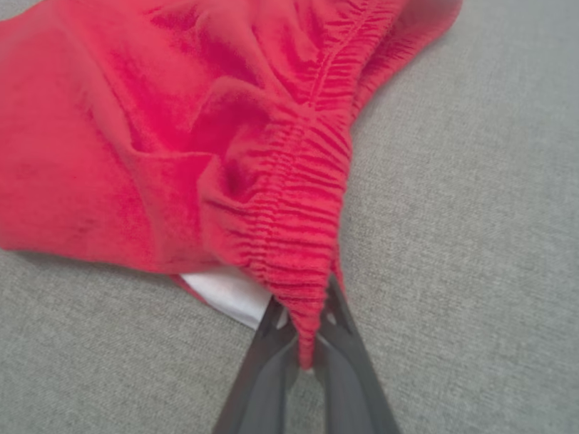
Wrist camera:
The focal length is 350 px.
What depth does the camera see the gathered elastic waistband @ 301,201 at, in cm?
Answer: roughly 9.3 centimeters
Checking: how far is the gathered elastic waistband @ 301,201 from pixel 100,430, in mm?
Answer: roughly 97 millimeters
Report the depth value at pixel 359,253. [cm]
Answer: roughly 12.2 centimeters
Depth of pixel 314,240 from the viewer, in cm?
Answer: roughly 8.7 centimeters
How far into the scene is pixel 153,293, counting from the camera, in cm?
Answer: roughly 12.5 centimeters
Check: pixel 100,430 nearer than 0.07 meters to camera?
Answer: nope
